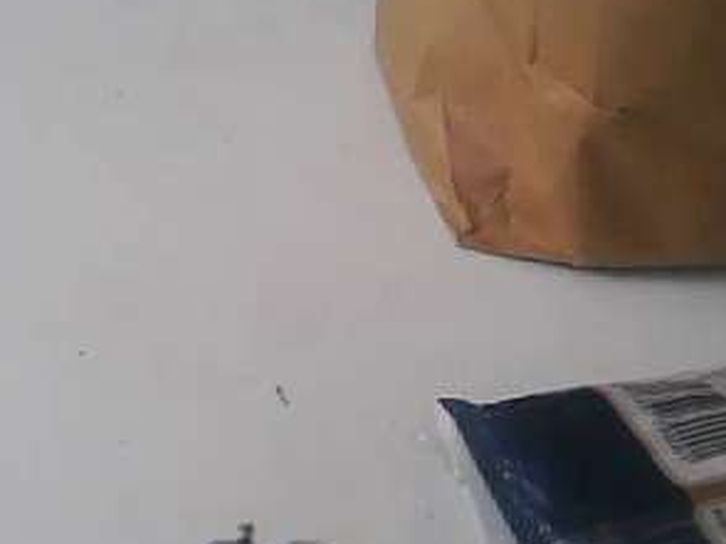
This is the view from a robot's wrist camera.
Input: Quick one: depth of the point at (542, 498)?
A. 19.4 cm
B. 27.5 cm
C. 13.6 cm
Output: B
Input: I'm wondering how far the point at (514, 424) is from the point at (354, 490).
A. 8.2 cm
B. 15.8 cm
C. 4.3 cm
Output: C
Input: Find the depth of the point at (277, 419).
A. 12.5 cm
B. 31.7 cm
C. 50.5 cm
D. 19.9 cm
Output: B
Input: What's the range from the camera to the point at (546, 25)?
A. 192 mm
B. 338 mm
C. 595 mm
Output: B
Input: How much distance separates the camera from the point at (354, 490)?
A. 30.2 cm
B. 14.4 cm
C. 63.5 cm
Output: A
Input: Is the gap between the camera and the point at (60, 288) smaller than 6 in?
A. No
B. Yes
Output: A
